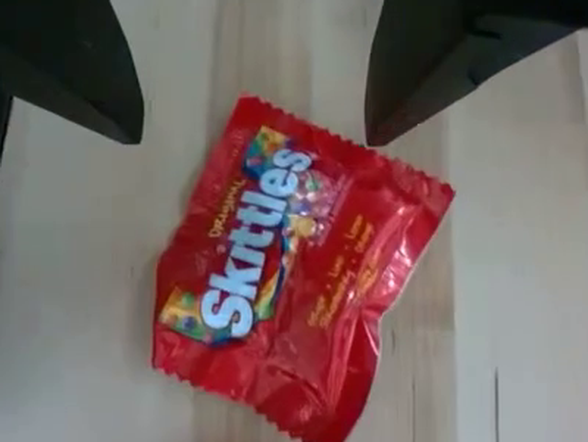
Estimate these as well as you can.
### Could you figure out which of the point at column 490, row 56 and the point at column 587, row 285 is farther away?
point at column 587, row 285

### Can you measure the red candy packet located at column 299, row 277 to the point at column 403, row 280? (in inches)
1.1

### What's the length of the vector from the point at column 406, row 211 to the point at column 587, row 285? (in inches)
2.4

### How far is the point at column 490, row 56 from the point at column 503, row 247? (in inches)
3.7

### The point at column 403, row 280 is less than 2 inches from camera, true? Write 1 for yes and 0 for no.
0

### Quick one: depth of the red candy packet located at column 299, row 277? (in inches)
5.0

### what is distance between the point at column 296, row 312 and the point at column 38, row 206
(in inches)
3.4

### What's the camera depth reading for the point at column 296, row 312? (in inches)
4.9

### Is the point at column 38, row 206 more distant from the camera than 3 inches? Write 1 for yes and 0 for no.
1

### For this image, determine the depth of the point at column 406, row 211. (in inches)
5.2

